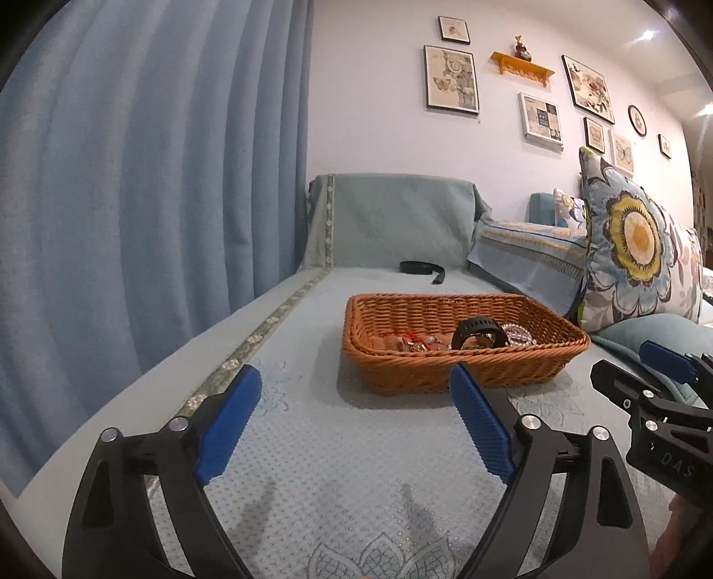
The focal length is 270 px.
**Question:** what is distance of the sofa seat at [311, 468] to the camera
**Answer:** The camera is 17.3 cm from the sofa seat at [311, 468].

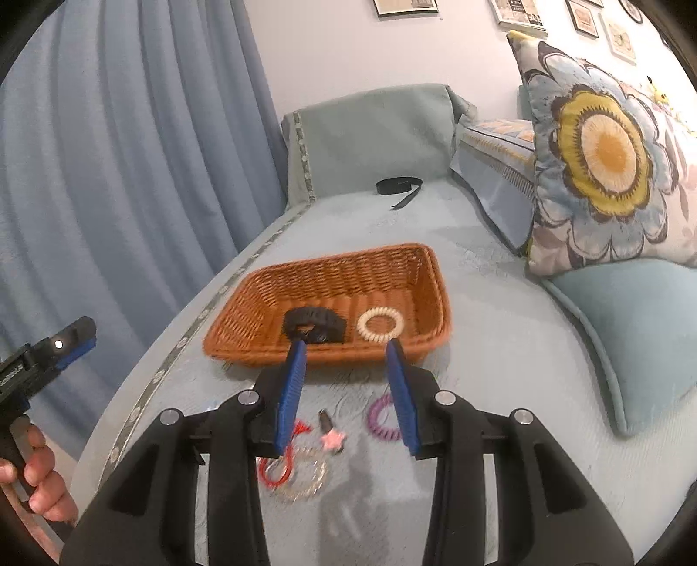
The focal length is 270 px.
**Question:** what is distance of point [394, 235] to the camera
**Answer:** The camera is 58.3 cm from point [394, 235].

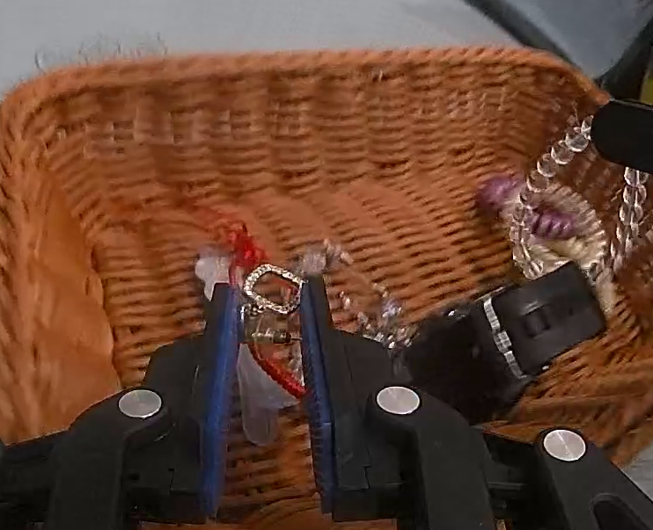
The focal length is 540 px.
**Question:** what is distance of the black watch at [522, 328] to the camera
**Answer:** The camera is 13.6 cm from the black watch at [522, 328].

